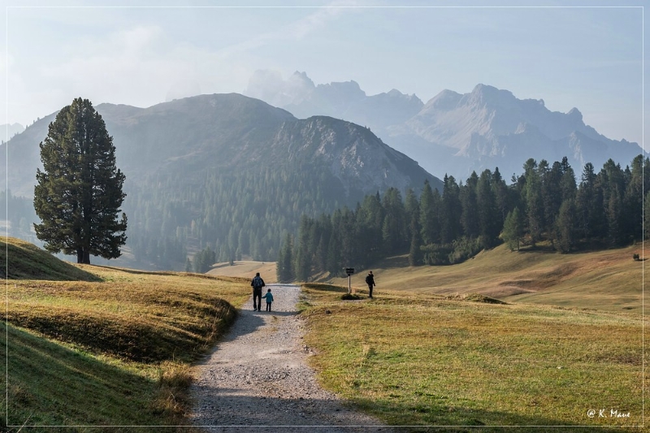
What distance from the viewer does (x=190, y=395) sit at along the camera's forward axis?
18203 millimetres

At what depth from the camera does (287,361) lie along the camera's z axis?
78.9ft

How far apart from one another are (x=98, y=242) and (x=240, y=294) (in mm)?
25512

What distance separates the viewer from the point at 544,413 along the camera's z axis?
1689cm

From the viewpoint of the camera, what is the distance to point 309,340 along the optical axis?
2889cm

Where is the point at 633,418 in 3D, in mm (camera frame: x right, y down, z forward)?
(9500, 6233, 16797)

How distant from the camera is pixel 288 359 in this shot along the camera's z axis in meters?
24.5

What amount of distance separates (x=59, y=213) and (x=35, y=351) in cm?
5302

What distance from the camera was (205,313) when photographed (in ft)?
109

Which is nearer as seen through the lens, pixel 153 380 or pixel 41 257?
pixel 153 380

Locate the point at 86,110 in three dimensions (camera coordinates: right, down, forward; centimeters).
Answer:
(-2906, -1287, 6644)

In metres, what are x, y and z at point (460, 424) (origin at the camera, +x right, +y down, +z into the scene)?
(3.79, 5.82, 15.26)

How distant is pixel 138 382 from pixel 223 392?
297cm

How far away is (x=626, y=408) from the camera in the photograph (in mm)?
17828

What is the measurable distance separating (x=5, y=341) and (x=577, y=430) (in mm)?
16415

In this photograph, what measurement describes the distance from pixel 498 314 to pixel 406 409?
28.2 metres

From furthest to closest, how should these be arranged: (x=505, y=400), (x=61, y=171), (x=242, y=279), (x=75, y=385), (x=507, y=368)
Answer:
(x=242, y=279) → (x=61, y=171) → (x=507, y=368) → (x=505, y=400) → (x=75, y=385)

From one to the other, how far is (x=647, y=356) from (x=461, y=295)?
3723cm

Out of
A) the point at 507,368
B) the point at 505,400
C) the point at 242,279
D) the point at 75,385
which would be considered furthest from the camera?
the point at 242,279

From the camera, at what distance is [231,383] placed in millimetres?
20141

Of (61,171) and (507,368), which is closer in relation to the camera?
(507,368)

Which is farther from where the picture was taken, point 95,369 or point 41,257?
point 41,257

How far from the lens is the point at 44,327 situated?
853 inches
